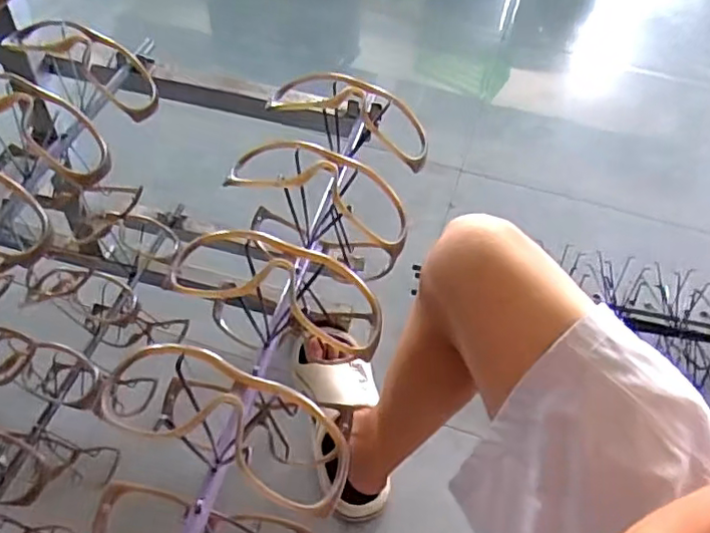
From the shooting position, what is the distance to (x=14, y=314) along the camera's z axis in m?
0.635

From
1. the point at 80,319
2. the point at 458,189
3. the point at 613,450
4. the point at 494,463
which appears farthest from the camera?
the point at 458,189

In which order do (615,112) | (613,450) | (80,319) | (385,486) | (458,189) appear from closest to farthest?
(613,450), (80,319), (385,486), (458,189), (615,112)

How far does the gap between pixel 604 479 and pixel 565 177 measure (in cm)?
89.1

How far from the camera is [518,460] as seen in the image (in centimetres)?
45.9

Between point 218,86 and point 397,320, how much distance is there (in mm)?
492

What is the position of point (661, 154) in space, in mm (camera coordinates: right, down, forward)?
(663, -244, 1340)

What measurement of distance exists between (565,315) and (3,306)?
549 mm

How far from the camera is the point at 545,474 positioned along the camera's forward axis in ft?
1.429

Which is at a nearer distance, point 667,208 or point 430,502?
point 430,502

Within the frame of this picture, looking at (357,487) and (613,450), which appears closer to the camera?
(613,450)

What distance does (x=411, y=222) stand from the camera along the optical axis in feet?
3.615

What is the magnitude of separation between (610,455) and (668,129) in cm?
127.8

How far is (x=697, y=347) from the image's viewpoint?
0.960 meters

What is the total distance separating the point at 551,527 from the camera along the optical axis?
1.397 ft

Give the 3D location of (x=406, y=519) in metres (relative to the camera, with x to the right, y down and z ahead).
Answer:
(0.066, 0.327, 0.794)

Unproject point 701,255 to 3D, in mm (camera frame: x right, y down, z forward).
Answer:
(668, -22, 1196)

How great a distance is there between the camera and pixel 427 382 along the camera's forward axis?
1.871 feet

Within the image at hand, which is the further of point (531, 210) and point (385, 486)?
point (531, 210)

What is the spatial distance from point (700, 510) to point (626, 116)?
1382 millimetres

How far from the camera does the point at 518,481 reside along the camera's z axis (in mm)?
459

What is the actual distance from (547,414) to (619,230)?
33.55 inches

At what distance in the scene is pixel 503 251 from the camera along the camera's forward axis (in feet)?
1.562
